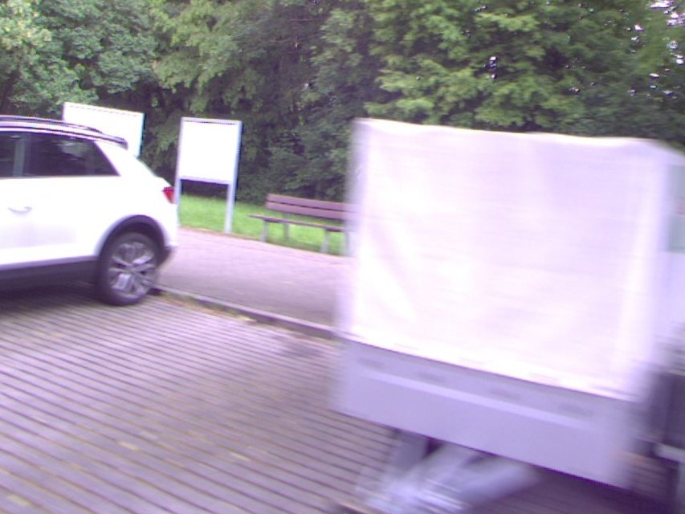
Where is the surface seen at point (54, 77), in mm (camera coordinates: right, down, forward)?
(-10115, -6118, 28211)

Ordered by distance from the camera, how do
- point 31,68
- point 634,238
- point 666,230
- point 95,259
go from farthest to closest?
point 31,68
point 95,259
point 666,230
point 634,238

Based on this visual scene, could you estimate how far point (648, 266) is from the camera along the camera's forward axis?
2.79m

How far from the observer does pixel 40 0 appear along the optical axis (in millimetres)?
30155

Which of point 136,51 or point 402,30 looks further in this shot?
point 136,51

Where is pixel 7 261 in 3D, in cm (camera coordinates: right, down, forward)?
(-256, 2, 626)

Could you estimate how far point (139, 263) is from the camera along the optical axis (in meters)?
7.43

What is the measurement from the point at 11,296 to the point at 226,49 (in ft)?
67.2

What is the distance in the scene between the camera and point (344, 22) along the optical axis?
812 inches

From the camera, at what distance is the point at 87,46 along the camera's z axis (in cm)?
2944

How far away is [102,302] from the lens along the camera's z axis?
7.49 metres

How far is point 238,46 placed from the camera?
27.3m

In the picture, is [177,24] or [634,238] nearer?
[634,238]

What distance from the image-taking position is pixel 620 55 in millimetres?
18326

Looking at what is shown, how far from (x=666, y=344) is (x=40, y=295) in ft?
19.4

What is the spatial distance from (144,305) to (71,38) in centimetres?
2428

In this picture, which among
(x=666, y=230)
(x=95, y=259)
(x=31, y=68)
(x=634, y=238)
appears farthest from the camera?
(x=31, y=68)

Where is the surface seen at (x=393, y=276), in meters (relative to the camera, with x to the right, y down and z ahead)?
(0.20, 0.07, 3.15)

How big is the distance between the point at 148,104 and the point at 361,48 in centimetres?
2886

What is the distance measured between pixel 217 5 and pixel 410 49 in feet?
52.1

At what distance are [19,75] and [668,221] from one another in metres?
30.2

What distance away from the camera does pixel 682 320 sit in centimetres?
372

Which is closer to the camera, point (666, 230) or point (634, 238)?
point (634, 238)
